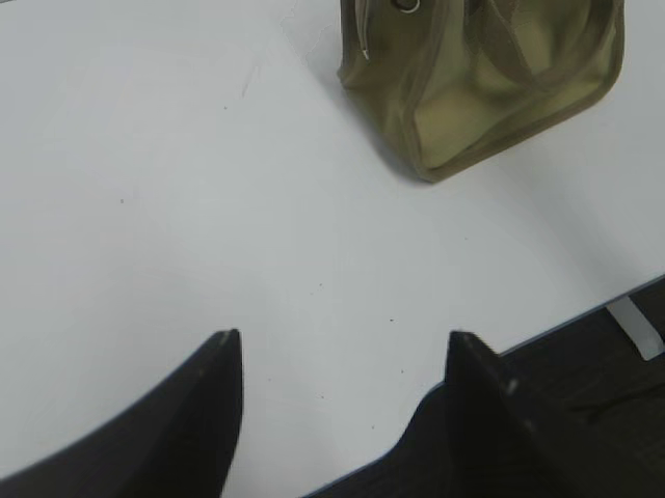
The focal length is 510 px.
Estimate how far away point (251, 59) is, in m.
0.517
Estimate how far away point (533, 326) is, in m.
0.356
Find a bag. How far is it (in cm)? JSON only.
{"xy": [488, 83], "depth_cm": 39.3}
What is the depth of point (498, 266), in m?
0.382
